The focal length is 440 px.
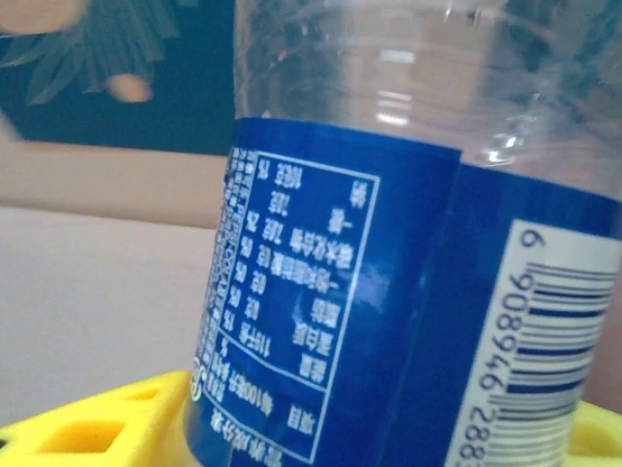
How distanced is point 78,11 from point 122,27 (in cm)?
4.1

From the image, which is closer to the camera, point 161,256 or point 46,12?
point 46,12

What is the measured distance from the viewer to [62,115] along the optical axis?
1.693 ft

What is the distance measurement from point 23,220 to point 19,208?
0.097ft

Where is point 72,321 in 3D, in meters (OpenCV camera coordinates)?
(-0.293, 0.109, 0.549)

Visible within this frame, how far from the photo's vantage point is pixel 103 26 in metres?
0.414

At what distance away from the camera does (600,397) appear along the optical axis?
1.085 ft

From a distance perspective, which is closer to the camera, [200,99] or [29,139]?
[200,99]

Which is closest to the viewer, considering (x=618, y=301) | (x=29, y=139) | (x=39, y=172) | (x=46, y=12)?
(x=618, y=301)

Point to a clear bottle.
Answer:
(420, 102)

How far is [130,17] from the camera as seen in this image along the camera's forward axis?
0.401 meters

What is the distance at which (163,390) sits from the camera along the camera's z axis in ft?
0.269

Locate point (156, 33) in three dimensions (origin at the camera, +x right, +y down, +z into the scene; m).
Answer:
(-0.142, -0.184, 0.410)

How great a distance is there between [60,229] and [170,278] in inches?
7.78

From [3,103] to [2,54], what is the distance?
0.076m

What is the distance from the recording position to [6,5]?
1.362ft

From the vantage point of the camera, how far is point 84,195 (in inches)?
25.00

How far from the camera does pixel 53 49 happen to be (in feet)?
1.460
